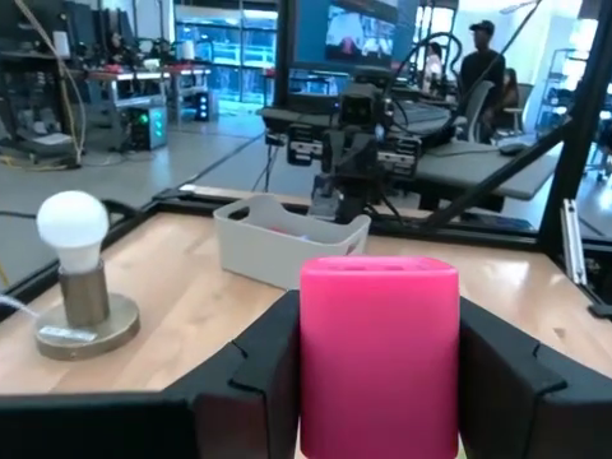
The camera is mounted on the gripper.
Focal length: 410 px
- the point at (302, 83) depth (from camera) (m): 1.22
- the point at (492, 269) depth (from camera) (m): 0.66
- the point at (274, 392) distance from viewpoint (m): 0.07
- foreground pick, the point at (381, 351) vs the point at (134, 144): point at (381, 351)
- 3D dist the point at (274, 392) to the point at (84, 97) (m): 5.20
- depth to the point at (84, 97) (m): 4.50
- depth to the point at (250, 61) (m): 5.12
